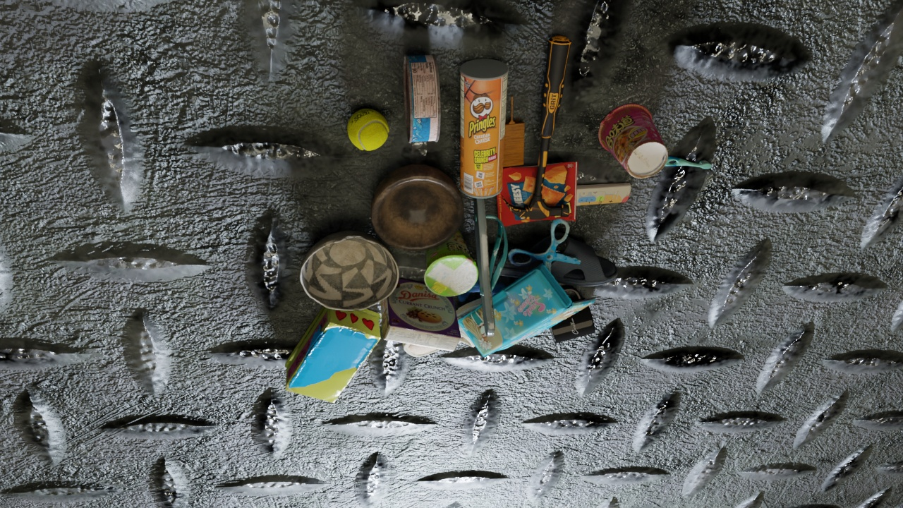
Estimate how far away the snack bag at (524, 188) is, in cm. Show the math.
Edge pixels: (497, 196), (575, 196)
Actual size ≈ 14.3 cm
Size in pixels = 575 − 497 = 78 px
Focal length ≈ 650 px
Depth = focal length × actual size / size in pixels = 650 × 14.3 / 78 = 119.2 cm
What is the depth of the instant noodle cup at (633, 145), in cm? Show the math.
Edge pixels: (608, 113), (662, 169)
Actual size ≈ 13.1 cm
Size in pixels = √((662 − 608)² + (169 − 113)²) = 78 px
Depth = focal length × actual size / size in pixels = 650 × 13.1 / 78 = 109.2 cm
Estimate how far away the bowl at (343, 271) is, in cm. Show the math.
Edge pixels: (300, 271), (399, 271)
Actual size ≈ 18.3 cm
Size in pixels = 399 − 300 = 99 px
Depth = focal length × actual size / size in pixels = 650 × 18.3 / 99 = 120.2 cm
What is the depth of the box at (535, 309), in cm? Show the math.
Edge pixels: (459, 330), (594, 300)
Actual size ≈ 26.3 cm
Size in pixels = √((594 − 459)² + (330 − 300)²) = 138 px
Depth = focal length × actual size / size in pixels = 650 × 26.3 / 138 = 123.9 cm
